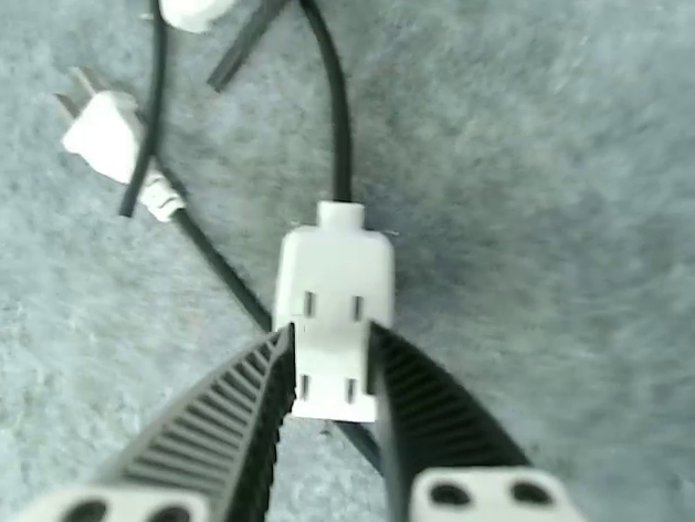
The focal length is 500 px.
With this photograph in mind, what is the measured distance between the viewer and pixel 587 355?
129 millimetres

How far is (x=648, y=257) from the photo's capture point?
4.80 inches

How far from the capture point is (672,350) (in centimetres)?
12.3

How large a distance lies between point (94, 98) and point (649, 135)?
149 mm

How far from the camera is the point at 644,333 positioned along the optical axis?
124 millimetres

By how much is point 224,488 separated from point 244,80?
0.366 feet

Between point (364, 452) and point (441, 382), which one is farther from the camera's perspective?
point (364, 452)

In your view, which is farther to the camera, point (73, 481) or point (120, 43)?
point (73, 481)

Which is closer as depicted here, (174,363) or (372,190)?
(372,190)

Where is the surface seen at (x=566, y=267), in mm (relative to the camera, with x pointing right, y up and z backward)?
(56, -2, -127)

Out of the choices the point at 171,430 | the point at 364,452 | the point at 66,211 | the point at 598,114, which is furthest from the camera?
the point at 66,211

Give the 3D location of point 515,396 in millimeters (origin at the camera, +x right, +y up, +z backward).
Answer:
(46, -37, -136)

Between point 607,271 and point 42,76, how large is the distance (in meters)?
0.183

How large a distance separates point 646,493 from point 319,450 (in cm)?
9.0

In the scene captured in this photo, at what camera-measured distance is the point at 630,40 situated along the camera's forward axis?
0.116m

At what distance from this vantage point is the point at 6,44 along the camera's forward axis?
17.0 cm

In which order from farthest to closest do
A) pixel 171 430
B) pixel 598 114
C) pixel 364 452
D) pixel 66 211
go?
pixel 66 211 → pixel 364 452 → pixel 598 114 → pixel 171 430

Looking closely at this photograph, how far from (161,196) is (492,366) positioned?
0.108 m

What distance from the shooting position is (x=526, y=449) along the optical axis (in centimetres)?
13.7

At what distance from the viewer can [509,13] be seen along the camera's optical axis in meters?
0.123

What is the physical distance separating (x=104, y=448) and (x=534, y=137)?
178mm

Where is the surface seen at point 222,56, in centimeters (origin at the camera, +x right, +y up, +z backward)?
(-3.7, 6.0, -14.6)

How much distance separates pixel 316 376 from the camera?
123 millimetres
